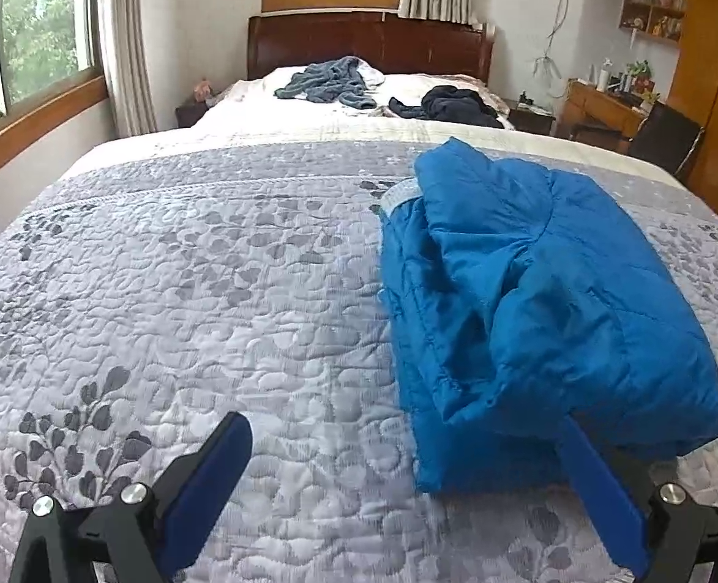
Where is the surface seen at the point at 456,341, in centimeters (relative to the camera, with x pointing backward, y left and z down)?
(-19.7, -5.2, 2.6)

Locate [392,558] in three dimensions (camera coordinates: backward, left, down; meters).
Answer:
(-0.195, -0.017, 0.167)

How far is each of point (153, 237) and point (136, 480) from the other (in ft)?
0.97

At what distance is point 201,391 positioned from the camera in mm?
284

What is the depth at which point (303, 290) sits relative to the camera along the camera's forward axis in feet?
1.19

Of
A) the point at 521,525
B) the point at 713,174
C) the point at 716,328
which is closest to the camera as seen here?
the point at 521,525

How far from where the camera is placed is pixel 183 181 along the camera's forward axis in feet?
1.64

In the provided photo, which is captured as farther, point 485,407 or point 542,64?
point 542,64

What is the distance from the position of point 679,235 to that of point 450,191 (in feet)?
1.51

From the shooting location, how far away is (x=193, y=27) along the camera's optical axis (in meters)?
2.28

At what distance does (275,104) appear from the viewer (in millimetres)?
1896

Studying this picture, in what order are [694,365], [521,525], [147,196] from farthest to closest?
1. [147,196]
2. [521,525]
3. [694,365]

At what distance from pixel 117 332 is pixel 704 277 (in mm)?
713

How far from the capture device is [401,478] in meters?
0.24

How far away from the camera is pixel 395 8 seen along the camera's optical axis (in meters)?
2.15

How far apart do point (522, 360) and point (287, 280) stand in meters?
0.27

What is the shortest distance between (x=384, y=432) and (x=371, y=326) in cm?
10.2

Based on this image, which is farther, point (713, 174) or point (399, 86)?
point (399, 86)

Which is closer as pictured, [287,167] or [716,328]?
[716,328]

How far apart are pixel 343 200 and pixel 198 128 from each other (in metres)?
0.44

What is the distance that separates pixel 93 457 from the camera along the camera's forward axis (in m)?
0.23

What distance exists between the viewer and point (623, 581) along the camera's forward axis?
15.7cm

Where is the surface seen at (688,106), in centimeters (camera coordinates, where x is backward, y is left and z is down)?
(-117.4, -158.8, -99.2)
